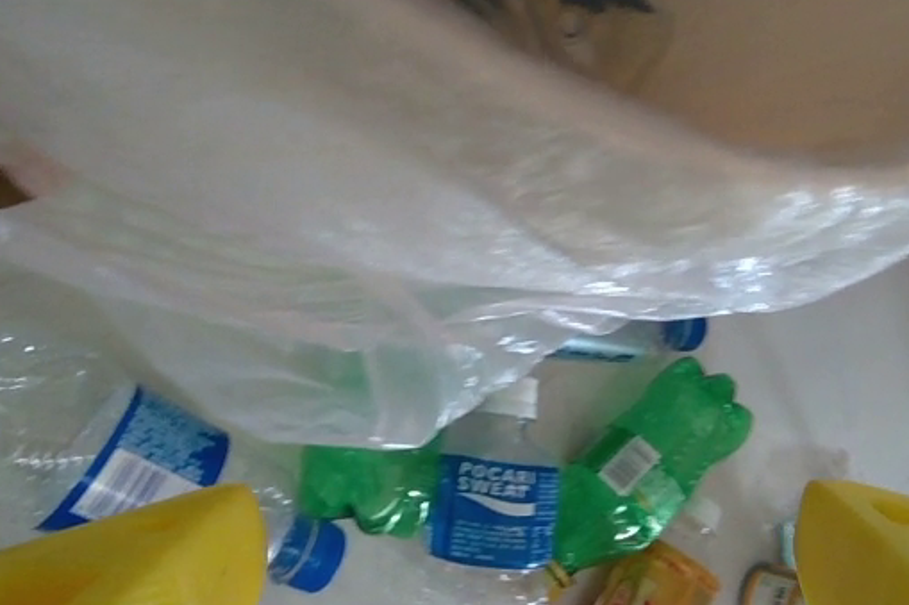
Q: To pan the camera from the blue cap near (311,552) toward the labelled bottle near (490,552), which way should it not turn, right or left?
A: Left
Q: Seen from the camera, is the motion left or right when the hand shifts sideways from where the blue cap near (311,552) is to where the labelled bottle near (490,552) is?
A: Right
